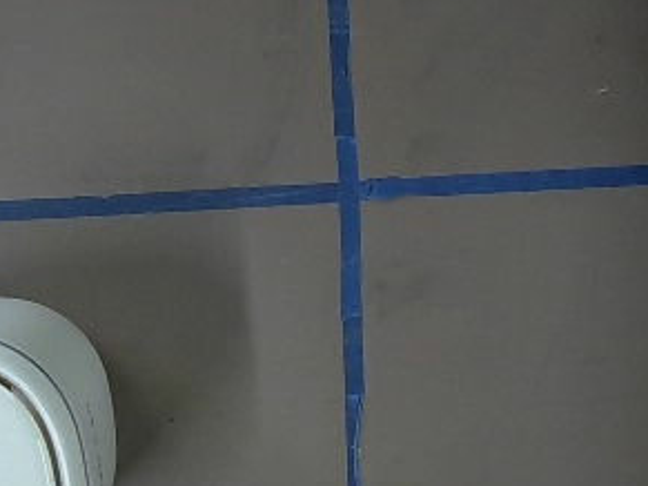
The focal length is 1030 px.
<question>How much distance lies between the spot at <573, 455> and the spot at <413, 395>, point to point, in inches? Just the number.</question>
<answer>3</answer>
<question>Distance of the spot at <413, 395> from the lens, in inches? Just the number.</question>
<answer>21</answer>
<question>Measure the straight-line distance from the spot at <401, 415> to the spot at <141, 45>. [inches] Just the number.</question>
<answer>9</answer>
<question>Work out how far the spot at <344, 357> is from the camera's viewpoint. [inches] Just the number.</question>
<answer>20</answer>
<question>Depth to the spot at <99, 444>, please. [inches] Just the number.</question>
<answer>17</answer>
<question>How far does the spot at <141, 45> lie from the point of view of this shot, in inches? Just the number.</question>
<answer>19</answer>
